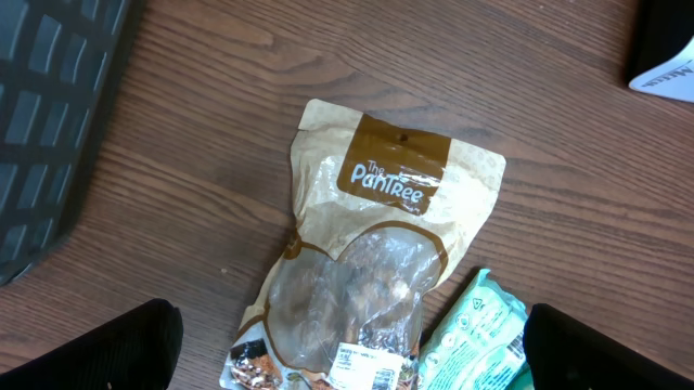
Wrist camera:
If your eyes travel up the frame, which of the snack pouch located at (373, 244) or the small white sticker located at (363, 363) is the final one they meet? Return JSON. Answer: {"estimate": "the snack pouch"}
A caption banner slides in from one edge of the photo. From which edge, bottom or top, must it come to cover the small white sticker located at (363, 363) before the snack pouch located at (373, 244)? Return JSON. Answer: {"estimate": "bottom"}
